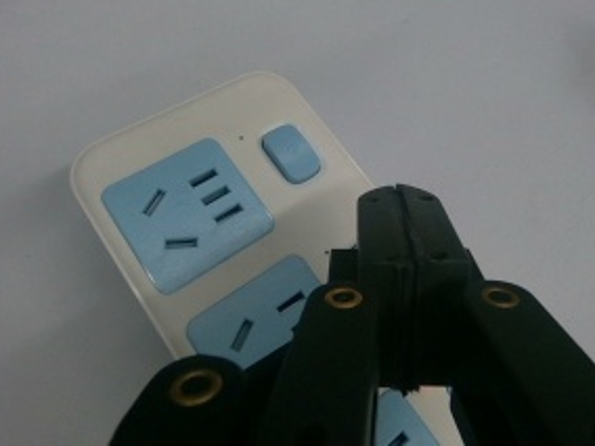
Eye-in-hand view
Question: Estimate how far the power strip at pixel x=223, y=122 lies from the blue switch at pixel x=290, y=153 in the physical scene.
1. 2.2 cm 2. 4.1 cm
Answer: 1

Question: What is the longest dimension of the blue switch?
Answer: 1.8 cm

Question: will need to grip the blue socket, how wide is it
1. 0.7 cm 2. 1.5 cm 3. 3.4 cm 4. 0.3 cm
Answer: 3

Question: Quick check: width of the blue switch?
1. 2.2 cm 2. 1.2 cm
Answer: 2

